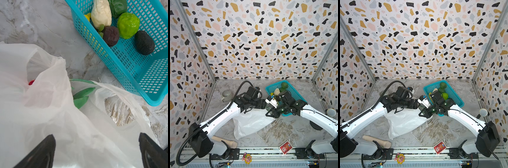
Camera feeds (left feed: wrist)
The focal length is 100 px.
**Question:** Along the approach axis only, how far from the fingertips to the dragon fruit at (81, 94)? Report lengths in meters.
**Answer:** 0.162

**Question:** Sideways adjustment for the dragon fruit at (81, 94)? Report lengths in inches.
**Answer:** left: 1.5

